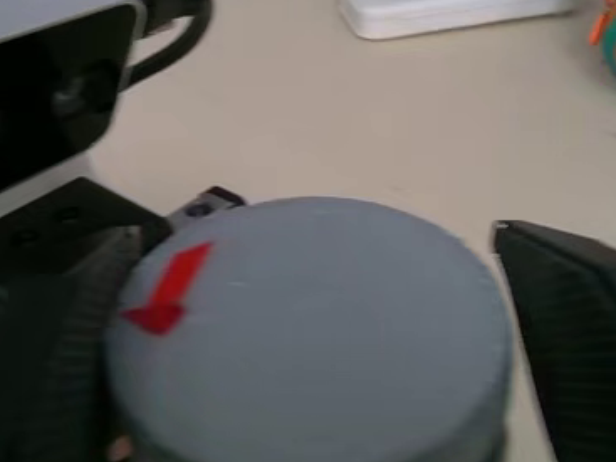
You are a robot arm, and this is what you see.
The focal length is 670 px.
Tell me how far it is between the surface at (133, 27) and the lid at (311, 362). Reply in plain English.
2.6 inches or so.
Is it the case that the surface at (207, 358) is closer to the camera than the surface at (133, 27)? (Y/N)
Y
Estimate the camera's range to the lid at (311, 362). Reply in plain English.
It's about 3.1 inches away.
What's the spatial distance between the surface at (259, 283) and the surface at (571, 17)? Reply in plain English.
Straight line: 22.1 inches.
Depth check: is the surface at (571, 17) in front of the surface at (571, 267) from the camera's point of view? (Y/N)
N
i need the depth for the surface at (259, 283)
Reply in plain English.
Close to 3.5 inches.
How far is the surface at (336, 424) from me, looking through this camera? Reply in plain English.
Its depth is about 2.9 inches.
